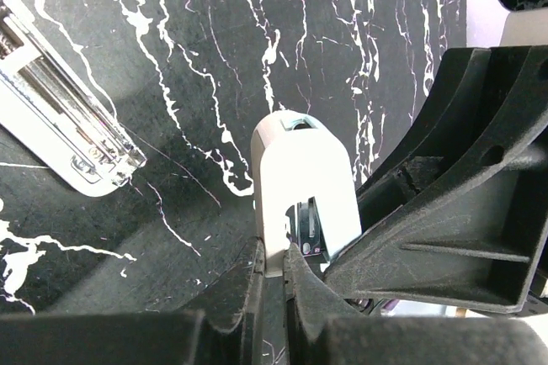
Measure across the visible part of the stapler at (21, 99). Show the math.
Actual size ~ 3.2 cm
Endpoints: (0, 124), (60, 55)
Apparent size = sqrt((60 - 0)**2 + (124 - 55)**2) = 91 px
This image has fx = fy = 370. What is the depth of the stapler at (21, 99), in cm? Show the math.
Distance from the camera = focal length * actual size / apparent size = 370 * 3.2 / 91 = 13.0 cm
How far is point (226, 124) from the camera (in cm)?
19.9
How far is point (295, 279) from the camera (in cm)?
10.0
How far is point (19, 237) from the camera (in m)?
0.14
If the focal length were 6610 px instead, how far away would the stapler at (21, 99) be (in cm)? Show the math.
Distance from the camera = focal length * actual size / apparent size = 6610 * 3.2 / 91 = 232.4 cm
